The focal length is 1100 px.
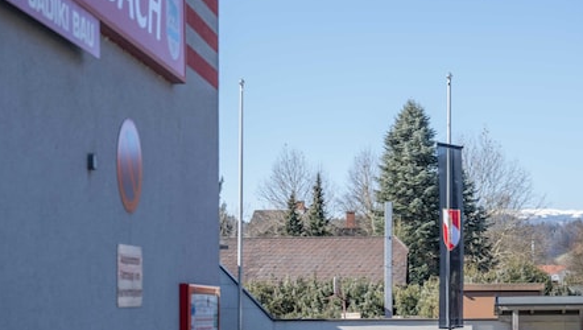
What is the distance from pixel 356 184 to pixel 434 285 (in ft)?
116

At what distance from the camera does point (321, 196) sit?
6829 centimetres

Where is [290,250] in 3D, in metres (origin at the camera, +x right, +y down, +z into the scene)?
(-0.03, 3.48, 45.12)

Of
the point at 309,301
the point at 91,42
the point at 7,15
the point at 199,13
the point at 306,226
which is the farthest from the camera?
the point at 306,226

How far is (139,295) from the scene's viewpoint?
1002 centimetres

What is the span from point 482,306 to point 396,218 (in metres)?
29.5

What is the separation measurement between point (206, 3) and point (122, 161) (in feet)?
12.0

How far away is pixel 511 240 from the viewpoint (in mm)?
59919

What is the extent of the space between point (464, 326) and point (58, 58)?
18185 millimetres

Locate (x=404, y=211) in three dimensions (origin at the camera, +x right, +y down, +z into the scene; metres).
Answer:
(6.00, 2.49, 58.59)

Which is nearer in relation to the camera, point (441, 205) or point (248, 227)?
point (441, 205)

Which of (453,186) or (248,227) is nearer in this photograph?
(453,186)

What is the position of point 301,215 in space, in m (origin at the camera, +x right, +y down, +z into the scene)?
(0.61, 3.14, 68.33)

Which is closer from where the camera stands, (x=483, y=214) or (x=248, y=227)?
(x=483, y=214)

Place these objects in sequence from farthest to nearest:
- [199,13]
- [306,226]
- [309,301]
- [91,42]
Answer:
[306,226] > [309,301] > [199,13] > [91,42]

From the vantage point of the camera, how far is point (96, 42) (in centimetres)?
874

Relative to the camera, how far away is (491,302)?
1116 inches

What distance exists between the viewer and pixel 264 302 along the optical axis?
34333 millimetres

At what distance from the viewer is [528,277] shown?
38707mm

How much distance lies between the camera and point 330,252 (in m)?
45.0

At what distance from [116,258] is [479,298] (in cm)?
2018

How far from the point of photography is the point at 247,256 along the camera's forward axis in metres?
44.3

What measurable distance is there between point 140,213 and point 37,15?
9.76 ft
